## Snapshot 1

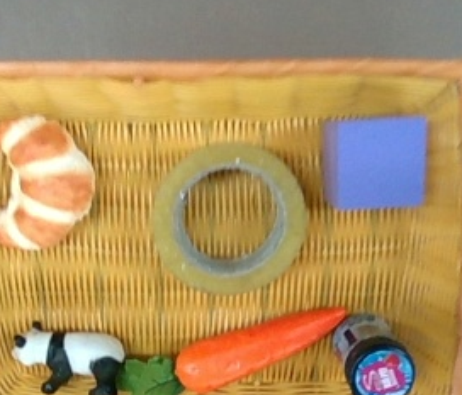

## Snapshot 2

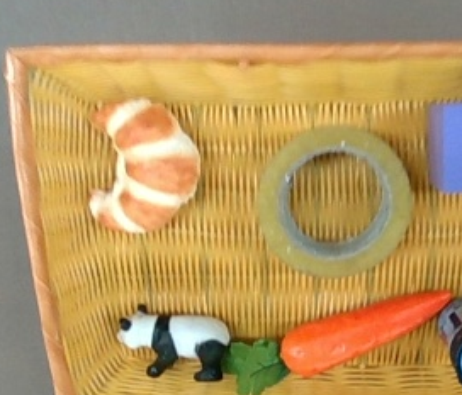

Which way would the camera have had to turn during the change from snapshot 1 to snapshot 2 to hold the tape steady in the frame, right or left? right
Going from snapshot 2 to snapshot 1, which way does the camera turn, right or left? right
